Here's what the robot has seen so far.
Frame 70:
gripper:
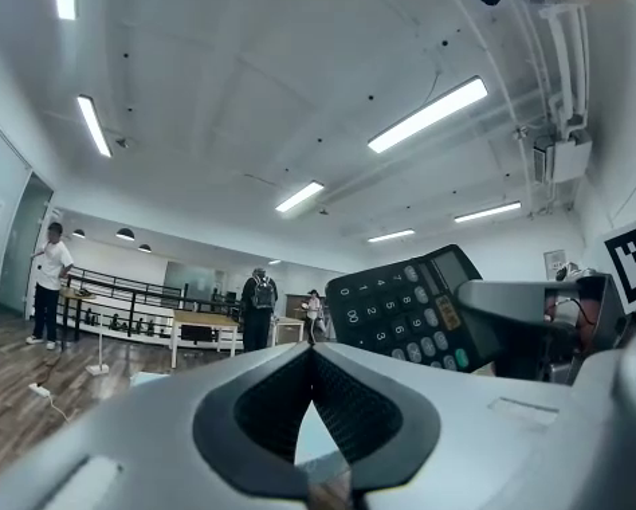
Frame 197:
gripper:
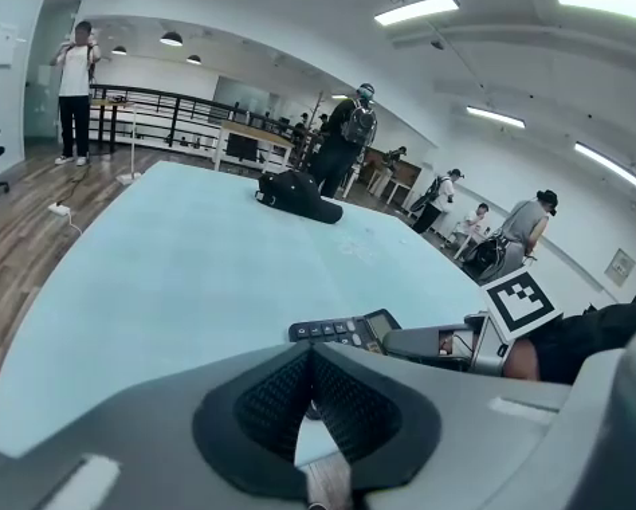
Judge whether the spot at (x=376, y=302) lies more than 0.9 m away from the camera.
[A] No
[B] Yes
[A] No

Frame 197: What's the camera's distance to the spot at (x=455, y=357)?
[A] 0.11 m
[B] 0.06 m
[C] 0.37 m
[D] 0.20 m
[D] 0.20 m

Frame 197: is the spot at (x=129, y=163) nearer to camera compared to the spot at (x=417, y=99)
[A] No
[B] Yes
[B] Yes

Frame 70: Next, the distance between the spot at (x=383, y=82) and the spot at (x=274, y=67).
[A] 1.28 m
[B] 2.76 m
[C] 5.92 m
[A] 1.28 m

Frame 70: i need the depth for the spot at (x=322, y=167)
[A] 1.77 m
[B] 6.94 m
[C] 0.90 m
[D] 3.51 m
[D] 3.51 m

